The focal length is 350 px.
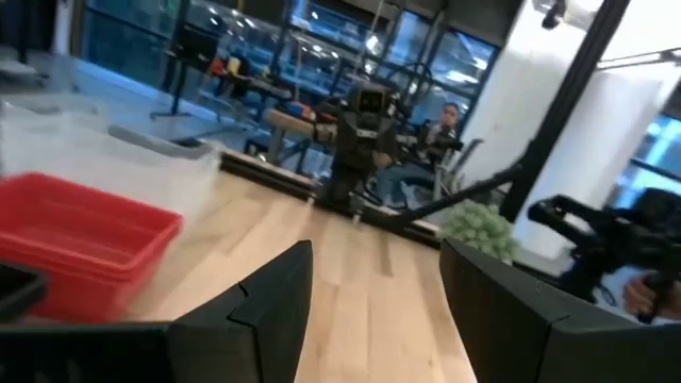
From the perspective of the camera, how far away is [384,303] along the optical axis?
0.49 meters

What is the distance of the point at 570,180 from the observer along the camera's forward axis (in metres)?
3.92

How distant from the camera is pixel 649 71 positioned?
11.190 ft

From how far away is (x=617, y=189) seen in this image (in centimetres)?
362.4

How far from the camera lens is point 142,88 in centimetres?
421.6

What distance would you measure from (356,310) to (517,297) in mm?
403

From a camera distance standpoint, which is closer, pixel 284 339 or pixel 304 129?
pixel 284 339

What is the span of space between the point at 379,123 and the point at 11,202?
0.47 metres

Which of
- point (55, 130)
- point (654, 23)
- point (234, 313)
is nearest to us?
point (234, 313)

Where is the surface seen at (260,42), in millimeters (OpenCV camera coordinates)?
(-936, -1712, 3837)

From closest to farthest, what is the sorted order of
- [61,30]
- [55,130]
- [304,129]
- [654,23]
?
[55,130]
[304,129]
[654,23]
[61,30]

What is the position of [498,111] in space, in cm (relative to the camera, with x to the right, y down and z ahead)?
(177.3, -96.2, 393.1)

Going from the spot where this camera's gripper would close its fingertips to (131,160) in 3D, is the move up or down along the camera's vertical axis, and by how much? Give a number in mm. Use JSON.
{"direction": "up", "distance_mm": 64}

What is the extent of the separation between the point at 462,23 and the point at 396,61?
2.758 ft

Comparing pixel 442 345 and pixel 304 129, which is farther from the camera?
pixel 304 129

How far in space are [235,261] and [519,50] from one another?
4.27m

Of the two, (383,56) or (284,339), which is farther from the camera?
(383,56)

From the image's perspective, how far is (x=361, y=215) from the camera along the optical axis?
2.547 ft

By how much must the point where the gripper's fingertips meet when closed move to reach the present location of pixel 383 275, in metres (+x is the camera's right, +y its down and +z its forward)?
(0.056, 0.113, 0.462)

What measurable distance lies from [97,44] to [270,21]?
225.4 cm

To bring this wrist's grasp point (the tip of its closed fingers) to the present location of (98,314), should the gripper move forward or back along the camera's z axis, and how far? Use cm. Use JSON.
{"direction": "forward", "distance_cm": 17.3}

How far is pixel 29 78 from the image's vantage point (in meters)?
3.37

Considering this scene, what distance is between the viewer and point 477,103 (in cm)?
395.5

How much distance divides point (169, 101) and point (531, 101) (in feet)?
13.91

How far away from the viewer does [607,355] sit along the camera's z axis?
0.05 m

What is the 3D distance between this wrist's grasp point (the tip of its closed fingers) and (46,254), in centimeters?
27.6

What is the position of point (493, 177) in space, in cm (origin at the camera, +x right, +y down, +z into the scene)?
(32.6, -3.9, 75.1)
